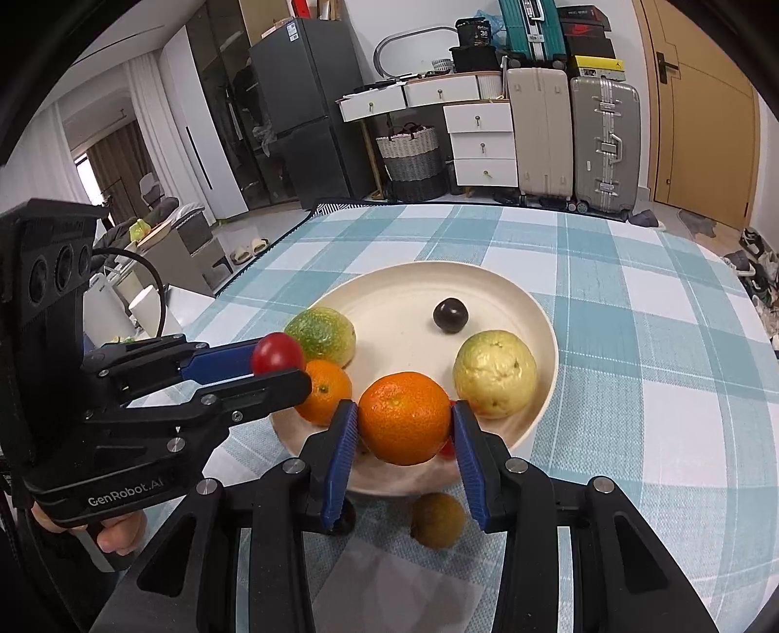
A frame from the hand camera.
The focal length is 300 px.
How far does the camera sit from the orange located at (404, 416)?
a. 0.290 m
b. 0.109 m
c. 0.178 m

b. 0.109 m

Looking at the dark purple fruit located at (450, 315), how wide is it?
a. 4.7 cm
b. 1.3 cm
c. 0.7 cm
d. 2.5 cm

d. 2.5 cm

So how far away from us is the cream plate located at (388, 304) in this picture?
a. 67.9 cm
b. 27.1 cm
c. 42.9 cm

b. 27.1 cm

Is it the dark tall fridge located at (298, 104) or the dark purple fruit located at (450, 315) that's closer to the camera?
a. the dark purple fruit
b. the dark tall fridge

a. the dark purple fruit

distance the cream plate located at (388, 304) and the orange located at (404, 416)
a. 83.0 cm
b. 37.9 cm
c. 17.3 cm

c. 17.3 cm

